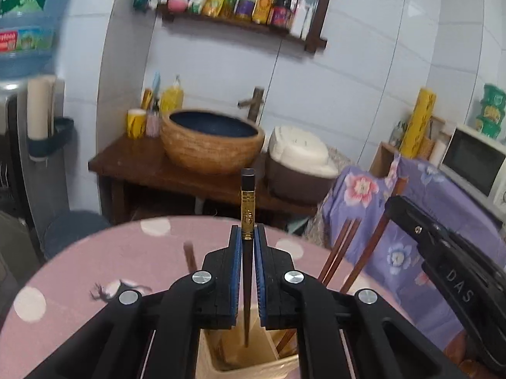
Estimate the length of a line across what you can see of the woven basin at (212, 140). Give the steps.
True span ≈ 34.5 cm
Edges: (159, 130), (257, 155)
Span in pixels = √((257 - 159)² + (155 - 130)²) = 101 px
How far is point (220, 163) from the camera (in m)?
0.744
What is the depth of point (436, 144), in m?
0.867
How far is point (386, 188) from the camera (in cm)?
81.2
